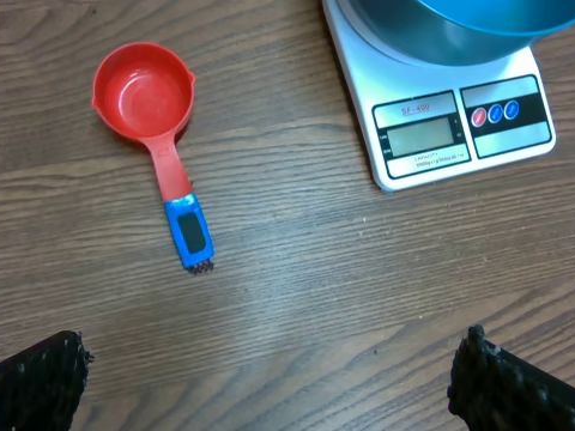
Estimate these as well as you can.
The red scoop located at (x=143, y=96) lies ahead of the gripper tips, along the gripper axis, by 0.212 m.
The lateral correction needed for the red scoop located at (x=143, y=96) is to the left.
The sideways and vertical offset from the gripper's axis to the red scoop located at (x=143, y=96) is 0.093 m to the left and 0.028 m up.
